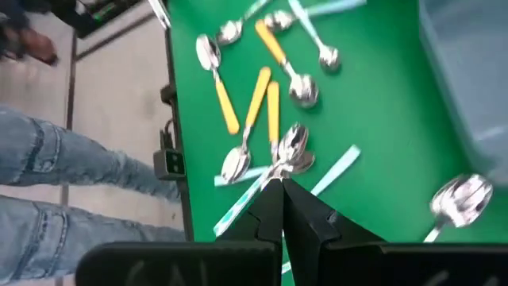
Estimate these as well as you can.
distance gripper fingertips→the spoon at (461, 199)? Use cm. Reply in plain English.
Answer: Right now, the spoon at (461, 199) is 26.2cm from the gripper tips.
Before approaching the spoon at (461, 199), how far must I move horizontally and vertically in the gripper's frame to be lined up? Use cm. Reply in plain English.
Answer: The sideways and vertical offset from the gripper's axis to the spoon at (461, 199) is 20.5cm to the right and 9.2cm down.
